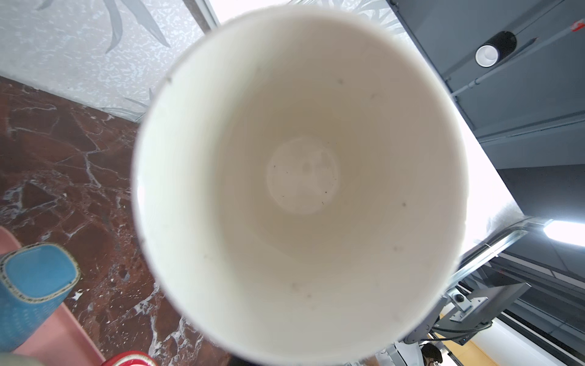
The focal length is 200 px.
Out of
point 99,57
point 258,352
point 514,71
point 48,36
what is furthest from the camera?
point 514,71

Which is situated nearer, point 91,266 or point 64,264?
point 64,264

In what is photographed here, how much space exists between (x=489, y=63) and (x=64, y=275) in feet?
7.569

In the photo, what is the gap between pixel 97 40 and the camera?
453 millimetres

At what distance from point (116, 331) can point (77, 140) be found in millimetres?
374

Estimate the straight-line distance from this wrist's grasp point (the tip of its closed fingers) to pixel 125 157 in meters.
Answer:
0.629

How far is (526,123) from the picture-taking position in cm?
199.4

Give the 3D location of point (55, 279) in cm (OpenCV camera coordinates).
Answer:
(-21.6, 8.4, 18.8)

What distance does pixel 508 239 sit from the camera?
699 millimetres

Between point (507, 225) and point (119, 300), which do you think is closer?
point (119, 300)

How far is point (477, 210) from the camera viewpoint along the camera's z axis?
722 mm

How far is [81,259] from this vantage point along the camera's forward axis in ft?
1.038

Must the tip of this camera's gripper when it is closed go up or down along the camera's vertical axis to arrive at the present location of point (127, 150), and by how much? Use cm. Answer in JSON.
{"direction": "up", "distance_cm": 13.1}

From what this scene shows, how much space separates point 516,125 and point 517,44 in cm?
98.8

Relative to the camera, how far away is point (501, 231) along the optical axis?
71.7cm

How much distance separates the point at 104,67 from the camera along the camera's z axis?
1.674 feet

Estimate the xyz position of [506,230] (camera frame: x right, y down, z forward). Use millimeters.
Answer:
(747, 157, 713)

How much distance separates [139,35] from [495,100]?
298.6 cm

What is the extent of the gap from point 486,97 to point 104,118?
10.223 ft

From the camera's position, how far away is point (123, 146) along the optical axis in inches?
21.74

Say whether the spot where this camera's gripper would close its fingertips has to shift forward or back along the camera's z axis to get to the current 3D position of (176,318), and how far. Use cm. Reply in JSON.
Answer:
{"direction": "forward", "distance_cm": 30.7}

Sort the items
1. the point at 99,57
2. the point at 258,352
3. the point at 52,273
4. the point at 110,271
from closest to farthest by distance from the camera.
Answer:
the point at 258,352 → the point at 52,273 → the point at 110,271 → the point at 99,57

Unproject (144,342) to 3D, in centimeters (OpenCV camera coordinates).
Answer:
(-23.5, 23.9, 32.8)

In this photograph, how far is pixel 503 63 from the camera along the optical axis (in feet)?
6.197

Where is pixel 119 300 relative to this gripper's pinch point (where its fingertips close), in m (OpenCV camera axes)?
(-0.277, 0.127, 0.236)

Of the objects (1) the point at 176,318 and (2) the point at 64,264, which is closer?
(2) the point at 64,264

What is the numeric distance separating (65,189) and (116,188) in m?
0.097
